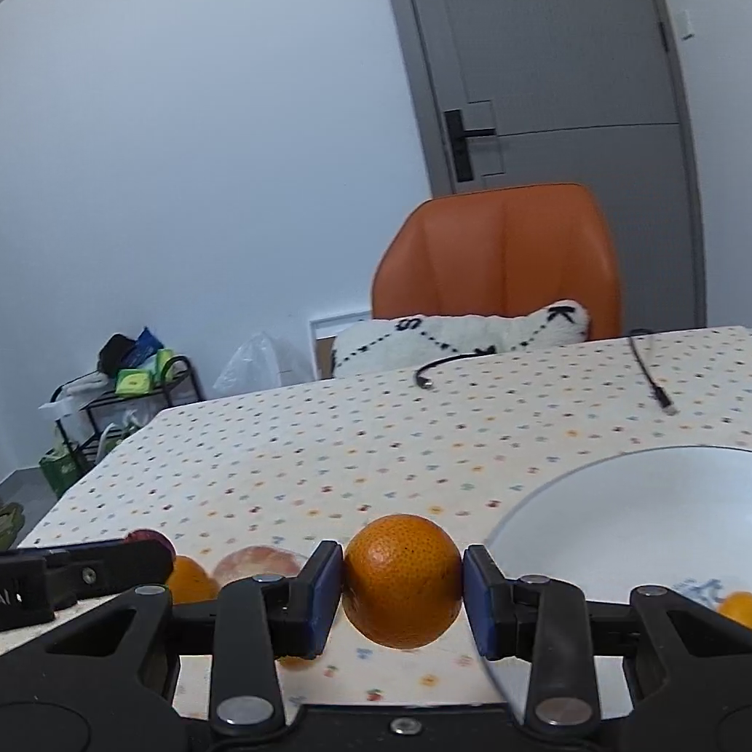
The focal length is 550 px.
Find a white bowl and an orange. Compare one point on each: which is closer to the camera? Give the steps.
White bowl: pixel (707, 523), depth ≈ 25.8 cm
Orange: pixel (404, 573), depth ≈ 12.5 cm
Compare the depths: 12.5 < 25.8
Closer to the camera: orange
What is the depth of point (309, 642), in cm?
9.3
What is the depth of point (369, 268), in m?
1.764
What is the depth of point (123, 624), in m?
0.078
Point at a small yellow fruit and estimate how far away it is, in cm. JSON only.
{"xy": [744, 606], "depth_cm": 18.7}
